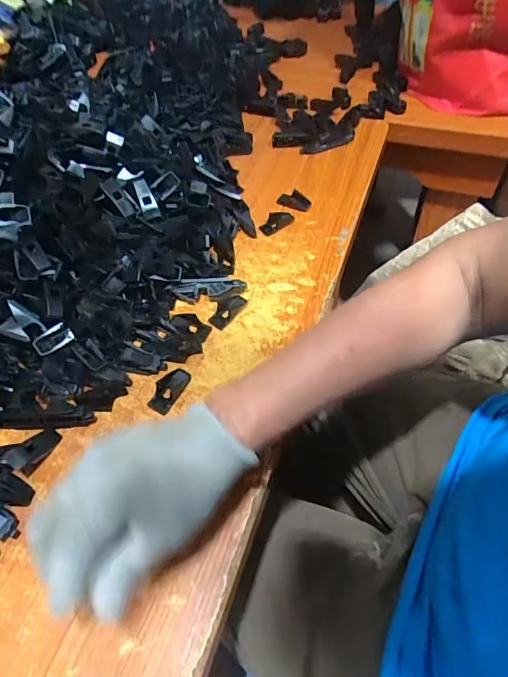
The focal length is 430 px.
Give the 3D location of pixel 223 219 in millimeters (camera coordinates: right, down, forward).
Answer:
(-34, -136, 485)

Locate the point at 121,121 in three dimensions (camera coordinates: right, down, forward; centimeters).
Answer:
(-15.5, -25.5, 50.0)

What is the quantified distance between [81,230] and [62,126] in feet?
0.388

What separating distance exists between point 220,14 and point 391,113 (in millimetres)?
454

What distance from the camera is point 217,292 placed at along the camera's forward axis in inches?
17.02

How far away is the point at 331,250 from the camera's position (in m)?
0.474

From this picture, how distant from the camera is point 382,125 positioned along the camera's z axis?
0.626m

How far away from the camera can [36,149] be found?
416mm

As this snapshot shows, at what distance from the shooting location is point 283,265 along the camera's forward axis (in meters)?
0.465

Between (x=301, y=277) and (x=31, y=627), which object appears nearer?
(x=31, y=627)

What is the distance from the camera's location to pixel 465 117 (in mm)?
623

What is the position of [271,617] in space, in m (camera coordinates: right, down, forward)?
(0.014, 0.223, 0.363)

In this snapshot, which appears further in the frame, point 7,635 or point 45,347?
point 45,347

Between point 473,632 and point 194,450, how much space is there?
0.723 feet

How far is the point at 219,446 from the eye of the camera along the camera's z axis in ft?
0.891

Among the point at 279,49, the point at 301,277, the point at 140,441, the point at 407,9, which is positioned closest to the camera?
the point at 140,441

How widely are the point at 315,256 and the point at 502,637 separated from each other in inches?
13.61

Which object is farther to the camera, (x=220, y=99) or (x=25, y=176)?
(x=220, y=99)

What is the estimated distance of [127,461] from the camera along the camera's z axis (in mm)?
253

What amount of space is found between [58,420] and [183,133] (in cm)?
38.7

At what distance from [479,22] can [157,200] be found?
49.9cm

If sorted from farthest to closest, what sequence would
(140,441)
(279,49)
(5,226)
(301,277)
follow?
(279,49) → (301,277) → (5,226) → (140,441)

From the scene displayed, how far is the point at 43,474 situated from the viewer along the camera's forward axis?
1.156ft
